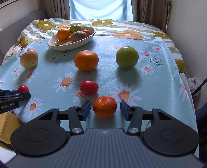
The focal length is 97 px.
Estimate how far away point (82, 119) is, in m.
0.094
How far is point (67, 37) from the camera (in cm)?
36.4
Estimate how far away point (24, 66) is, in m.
0.235
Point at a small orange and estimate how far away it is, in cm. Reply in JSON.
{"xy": [104, 107], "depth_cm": 12.1}
